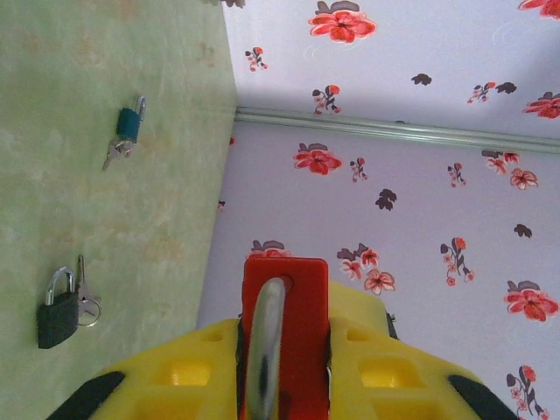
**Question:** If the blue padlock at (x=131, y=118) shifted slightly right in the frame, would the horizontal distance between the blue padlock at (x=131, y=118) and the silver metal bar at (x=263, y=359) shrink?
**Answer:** yes

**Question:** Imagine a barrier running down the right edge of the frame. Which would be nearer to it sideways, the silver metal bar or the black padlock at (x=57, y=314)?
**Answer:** the silver metal bar

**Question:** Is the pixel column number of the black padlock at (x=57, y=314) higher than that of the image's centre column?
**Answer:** no

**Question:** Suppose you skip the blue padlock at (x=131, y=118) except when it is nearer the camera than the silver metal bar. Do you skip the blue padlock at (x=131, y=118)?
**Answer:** yes

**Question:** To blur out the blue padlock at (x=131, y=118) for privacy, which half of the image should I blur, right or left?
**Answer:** left

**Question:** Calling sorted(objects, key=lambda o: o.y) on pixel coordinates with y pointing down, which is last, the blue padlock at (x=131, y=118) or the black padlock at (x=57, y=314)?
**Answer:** the black padlock

